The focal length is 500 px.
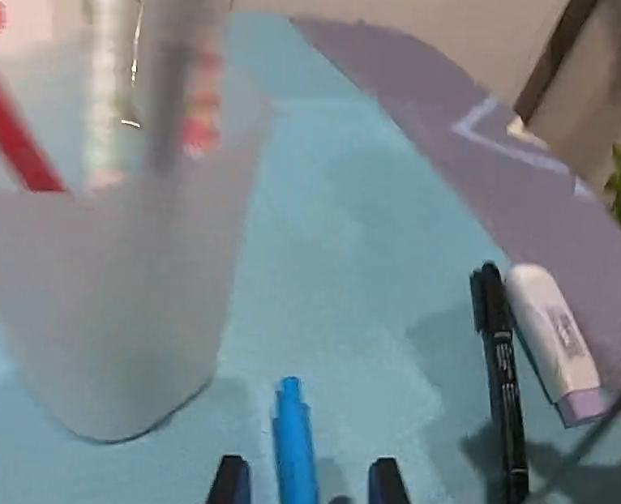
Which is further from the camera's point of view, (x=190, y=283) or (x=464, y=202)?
(x=464, y=202)

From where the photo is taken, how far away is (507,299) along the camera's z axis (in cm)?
21.9

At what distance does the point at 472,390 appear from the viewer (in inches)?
7.14

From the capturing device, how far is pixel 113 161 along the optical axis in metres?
0.120

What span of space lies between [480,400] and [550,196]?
19.9 centimetres

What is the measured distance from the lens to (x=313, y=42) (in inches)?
15.98

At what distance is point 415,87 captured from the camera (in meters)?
0.385

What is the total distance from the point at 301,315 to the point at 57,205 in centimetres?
12.7

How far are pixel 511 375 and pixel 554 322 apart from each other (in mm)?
39

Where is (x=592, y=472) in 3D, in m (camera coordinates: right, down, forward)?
(0.116, 0.085, 0.164)

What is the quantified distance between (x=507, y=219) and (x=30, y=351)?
0.841 feet

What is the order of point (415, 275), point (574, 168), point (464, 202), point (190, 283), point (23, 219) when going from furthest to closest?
1. point (574, 168)
2. point (464, 202)
3. point (415, 275)
4. point (190, 283)
5. point (23, 219)

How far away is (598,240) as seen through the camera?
11.76 inches

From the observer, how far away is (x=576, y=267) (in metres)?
0.266

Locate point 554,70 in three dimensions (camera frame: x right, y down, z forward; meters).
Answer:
(0.454, -0.367, 0.824)

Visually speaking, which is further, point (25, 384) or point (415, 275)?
point (415, 275)

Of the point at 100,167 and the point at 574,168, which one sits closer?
the point at 100,167

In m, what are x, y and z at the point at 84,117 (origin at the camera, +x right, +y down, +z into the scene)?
(-0.056, -0.036, 0.113)

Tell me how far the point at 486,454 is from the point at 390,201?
0.140 meters

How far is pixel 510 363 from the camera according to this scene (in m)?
0.184

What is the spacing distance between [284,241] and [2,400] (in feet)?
0.429

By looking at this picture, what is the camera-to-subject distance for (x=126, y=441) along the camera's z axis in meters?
0.135

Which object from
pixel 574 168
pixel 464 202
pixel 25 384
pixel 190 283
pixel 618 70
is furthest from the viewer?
pixel 574 168
